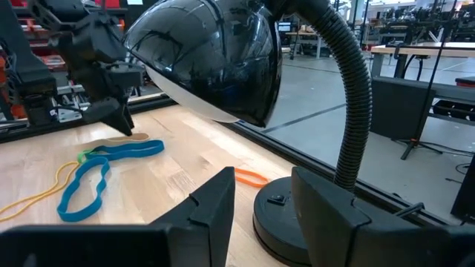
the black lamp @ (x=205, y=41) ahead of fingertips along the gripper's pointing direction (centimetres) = 8
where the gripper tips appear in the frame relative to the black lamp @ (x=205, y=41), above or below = below
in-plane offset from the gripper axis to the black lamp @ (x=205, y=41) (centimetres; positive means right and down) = -3, -6
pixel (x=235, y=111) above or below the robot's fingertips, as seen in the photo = above
